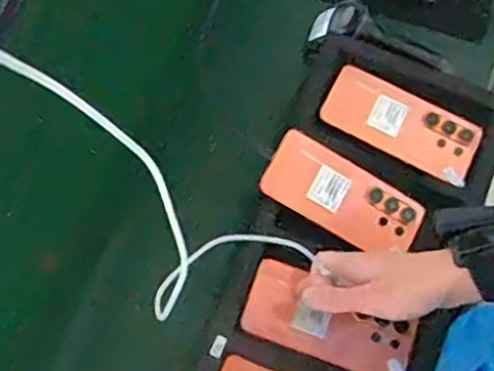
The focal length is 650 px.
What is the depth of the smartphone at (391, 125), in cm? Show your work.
Edges: (329, 90), (473, 159)
True size parallel to the image plane: about 17.6 cm
Apparent size = sqrt((473 - 329)^2 + (159 - 90)^2) = 160 px
Depth = focal length * true size / apparent size = 650 * 17.6 / 160 = 71.5 cm
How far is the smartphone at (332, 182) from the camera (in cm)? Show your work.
Edges: (271, 156), (413, 240)
True size parallel to the image plane: about 17.3 cm
Apparent size = sqrt((413 - 271)^2 + (240 - 156)^2) = 165 px
Depth = focal length * true size / apparent size = 650 * 17.3 / 165 = 68.2 cm
